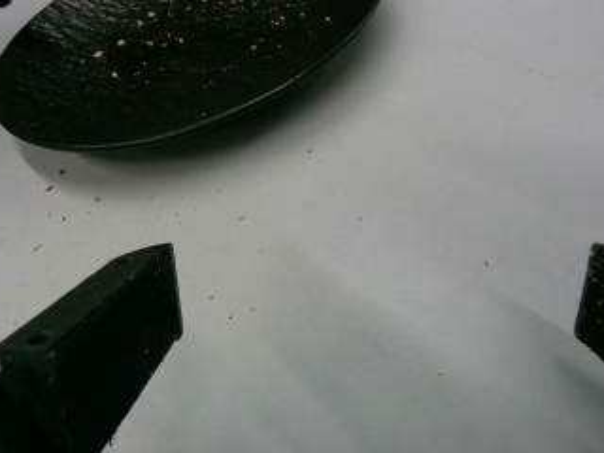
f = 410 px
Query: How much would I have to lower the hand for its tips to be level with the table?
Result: 0.017 metres.
